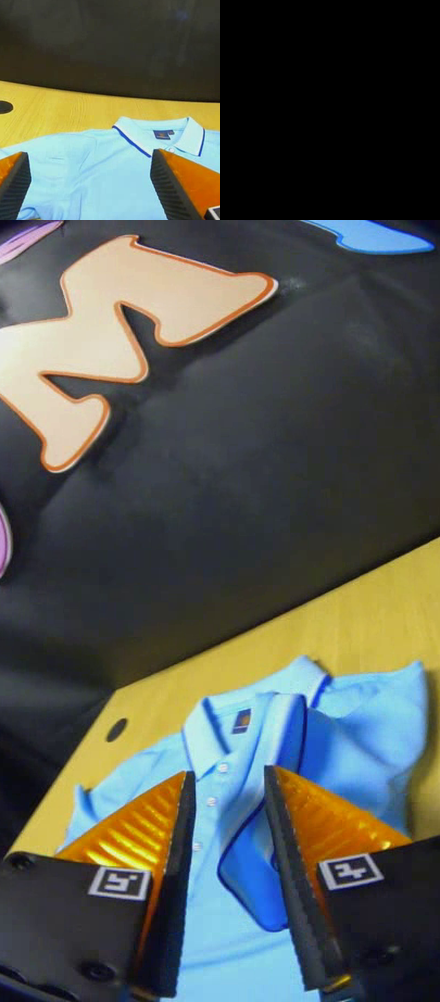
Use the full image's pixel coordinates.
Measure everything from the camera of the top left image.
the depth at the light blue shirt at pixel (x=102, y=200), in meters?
Looks like 0.255 meters.
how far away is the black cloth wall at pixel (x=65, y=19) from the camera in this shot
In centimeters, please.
Estimated at 44.6 centimeters.
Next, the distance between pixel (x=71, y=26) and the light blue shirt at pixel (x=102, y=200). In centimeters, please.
They're about 37.3 centimeters apart.
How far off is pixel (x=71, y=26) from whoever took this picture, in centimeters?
45.6 centimeters.
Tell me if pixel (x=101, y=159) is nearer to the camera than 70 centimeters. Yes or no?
yes
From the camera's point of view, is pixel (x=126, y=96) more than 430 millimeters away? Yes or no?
yes
